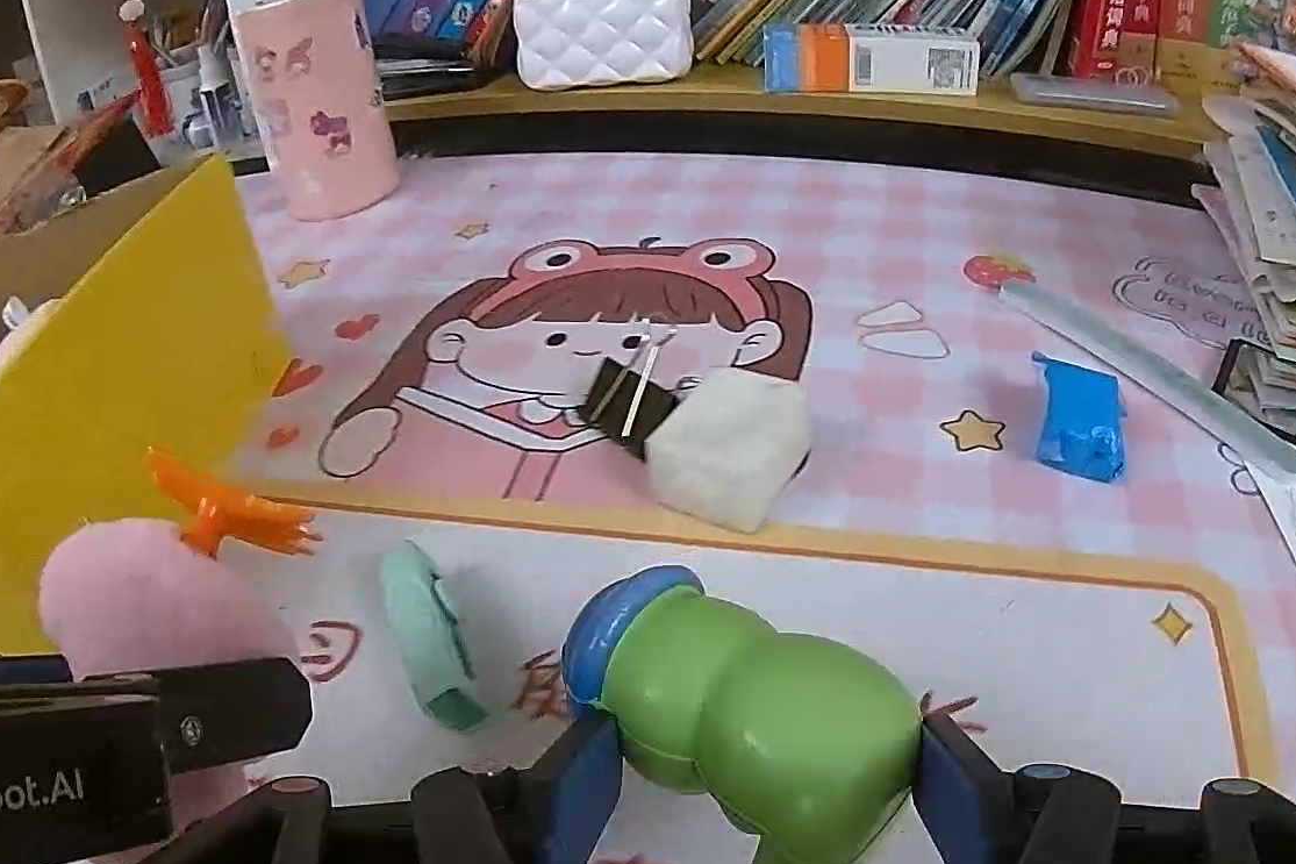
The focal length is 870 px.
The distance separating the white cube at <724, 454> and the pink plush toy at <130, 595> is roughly 7.7in.
